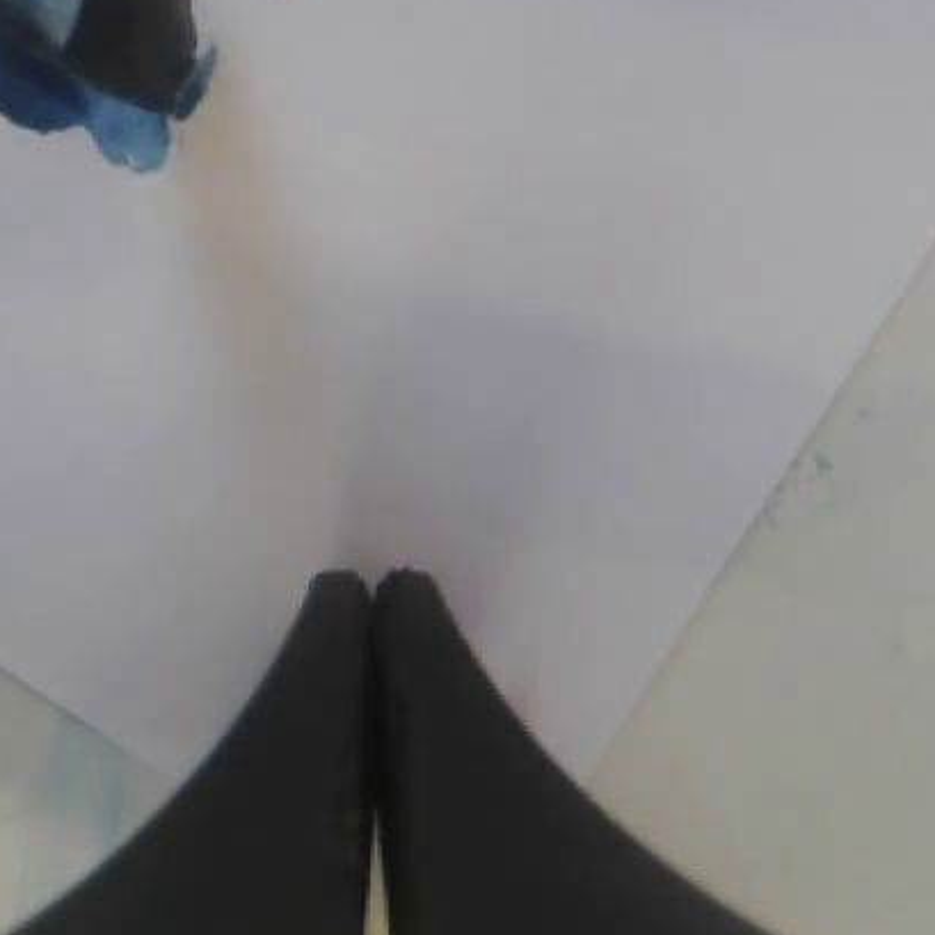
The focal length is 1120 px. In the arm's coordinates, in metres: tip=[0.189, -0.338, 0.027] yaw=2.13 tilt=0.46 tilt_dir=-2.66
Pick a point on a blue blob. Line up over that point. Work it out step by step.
Blue blob: at (74, 108)
Where the gripper would land: (365, 641)
Offset right in the picture ≈ -0.035 m
Offset up in the picture ≈ 0.062 m
Picture right, in the arm's axes = (cos(yaw), sin(yaw)) = (cos(2.13), sin(2.13)) = (-0.531, 0.848)
Picture up, in the arm's axes = (-sin(yaw), cos(yaw)) = (-0.848, -0.531)
Move = offset right * picture right + offset up * picture up = -0.035 * (-0.531, 0.848) + 0.062 * (-0.848, -0.531) = (-0.034, -0.063) m
Goal = tip + move = (0.189, -0.338) + (-0.034, -0.063) = (0.155, -0.401) m
Length of the move = sqrt((-0.034)^2 + (-0.063)^2) = 0.072 m
Lined up already (within 0.02 m)? 0.072 >= 0.02, so no
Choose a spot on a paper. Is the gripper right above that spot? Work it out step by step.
Paper: at (542, 202)
Where the gripper would land: (365, 641)
Offset right in the picture ≈ 0.021 m
Offset up in the picture ≈ 0.053 m
Picture right, in the arm's axes = (cos(yaw), sin(yaw)) = (cos(2.13), sin(2.13)) = (-0.531, 0.848)
Picture up, in the arm's axes = (-sin(yaw), cos(yaw)) = (-0.848, -0.531)
Move = offset right * picture right + offset up * picture up = 0.021 * (-0.531, 0.848) + 0.053 * (-0.848, -0.531) = (-0.056, -0.010) m
Goal = tip + move = (0.189, -0.338) + (-0.056, -0.010) = (0.133, -0.348) m
Length of the move = sqrt((-0.056)^2 + (-0.010)^2) = 0.057 m
Lined up (within 0.02 m)? 0.057 >= 0.02, so no
